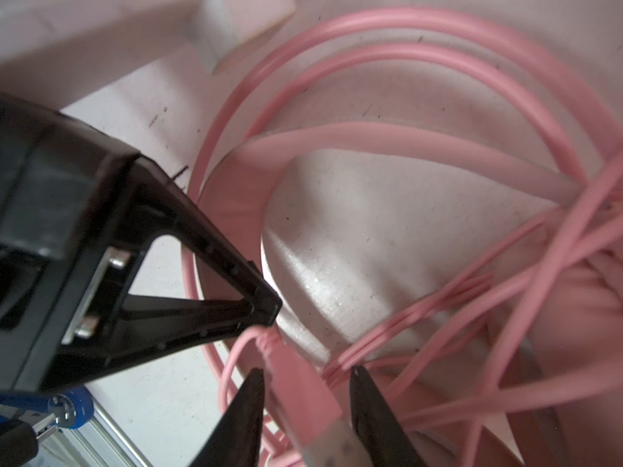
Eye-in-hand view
* **the point at (245, 449)/the point at (474, 72) farther from lens:** point at (474, 72)
* **farthest of the point at (619, 14) and the point at (161, 230):** point at (619, 14)
* **farther item, the point at (353, 378) vs the point at (327, 326):** point at (327, 326)
* **the point at (235, 408) depth (millimetres):** 72
* **d(the point at (245, 449), the point at (161, 230)) (millimetres):** 59
